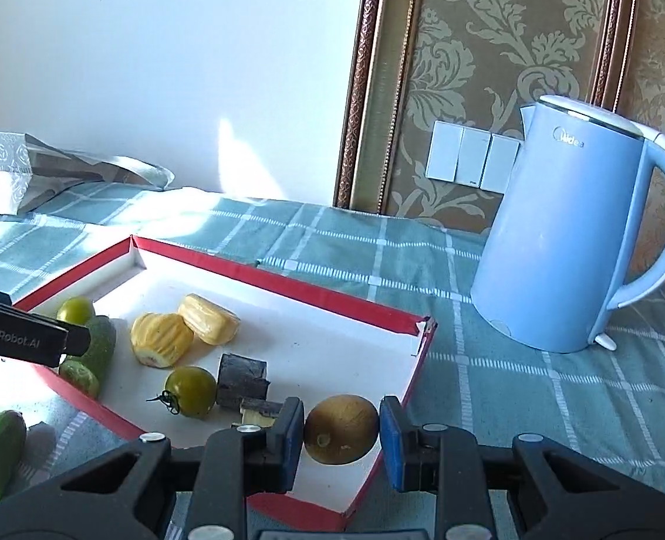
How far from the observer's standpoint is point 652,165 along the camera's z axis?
1.009 feet

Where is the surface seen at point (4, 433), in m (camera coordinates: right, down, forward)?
(-0.207, 0.098, 0.205)

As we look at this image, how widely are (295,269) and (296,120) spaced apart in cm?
36.2

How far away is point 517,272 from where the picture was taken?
396mm

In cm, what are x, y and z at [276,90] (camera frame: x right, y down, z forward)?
(-9.6, -30.8, 70.2)

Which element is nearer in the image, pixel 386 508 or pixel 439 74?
pixel 386 508

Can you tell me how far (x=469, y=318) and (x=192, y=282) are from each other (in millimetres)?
277

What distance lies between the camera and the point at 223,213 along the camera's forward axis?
0.578 m

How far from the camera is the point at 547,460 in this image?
76 millimetres

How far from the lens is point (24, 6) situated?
0.656 metres

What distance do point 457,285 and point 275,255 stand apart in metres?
0.205

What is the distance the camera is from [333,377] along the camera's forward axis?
1.063ft

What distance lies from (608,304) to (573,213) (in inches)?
4.02

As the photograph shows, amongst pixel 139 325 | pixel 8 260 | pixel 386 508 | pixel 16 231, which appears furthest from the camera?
pixel 16 231

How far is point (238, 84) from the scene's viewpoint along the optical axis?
710mm

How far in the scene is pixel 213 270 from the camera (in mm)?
406

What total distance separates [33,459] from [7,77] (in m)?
0.955

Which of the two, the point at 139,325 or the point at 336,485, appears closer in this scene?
the point at 336,485

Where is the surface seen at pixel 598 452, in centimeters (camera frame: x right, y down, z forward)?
(20.8, 13.9, 27.5)

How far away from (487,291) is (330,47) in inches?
18.35

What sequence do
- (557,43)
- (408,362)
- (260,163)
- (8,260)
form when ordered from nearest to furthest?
1. (408,362)
2. (8,260)
3. (557,43)
4. (260,163)

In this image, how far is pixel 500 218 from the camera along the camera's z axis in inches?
16.63

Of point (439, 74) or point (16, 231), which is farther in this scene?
point (439, 74)
